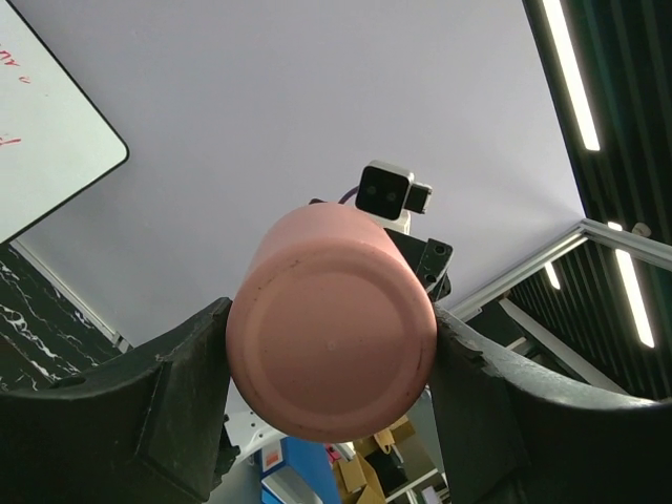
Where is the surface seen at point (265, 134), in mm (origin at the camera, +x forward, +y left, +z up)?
(732, 130, 217)

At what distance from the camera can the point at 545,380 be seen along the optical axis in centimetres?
7.8

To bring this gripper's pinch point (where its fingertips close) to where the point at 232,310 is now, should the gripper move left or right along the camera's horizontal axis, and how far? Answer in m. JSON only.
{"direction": "left", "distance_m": 0.027}

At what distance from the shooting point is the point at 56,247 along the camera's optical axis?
28.71 inches

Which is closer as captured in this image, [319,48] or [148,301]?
[319,48]

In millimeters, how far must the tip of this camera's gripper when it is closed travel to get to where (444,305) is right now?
824

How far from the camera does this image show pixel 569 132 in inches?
104.53

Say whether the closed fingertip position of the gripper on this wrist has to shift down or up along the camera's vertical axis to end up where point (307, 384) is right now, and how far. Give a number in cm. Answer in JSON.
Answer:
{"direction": "down", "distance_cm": 1.8}

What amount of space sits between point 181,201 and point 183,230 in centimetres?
5.7

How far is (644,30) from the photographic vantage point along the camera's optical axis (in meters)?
1.986

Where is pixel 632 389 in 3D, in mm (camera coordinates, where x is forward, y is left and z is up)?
(3690, -2690, -1214)

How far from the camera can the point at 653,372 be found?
3.306m

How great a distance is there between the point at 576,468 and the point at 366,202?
1.023 ft

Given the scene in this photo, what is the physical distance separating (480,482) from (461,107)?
0.792 meters

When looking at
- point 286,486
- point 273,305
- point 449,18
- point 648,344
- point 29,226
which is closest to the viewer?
point 273,305

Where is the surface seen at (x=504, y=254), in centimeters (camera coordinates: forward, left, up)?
(91.5, -37.4, 0.3)

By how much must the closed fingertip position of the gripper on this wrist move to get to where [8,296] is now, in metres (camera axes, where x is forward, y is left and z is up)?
(0.411, 0.453, -0.037)

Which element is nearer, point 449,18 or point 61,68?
point 61,68

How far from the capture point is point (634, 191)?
248.1cm

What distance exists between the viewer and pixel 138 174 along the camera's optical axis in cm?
71.7

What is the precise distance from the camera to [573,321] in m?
4.009

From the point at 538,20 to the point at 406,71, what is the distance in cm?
210.6

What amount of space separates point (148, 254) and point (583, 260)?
3619mm

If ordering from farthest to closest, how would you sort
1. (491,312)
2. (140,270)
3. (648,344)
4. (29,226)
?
(648,344) → (491,312) → (140,270) → (29,226)

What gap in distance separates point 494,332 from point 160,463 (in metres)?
1.051

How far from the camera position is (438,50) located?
0.731m

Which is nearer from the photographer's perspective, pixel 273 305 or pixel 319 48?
pixel 273 305
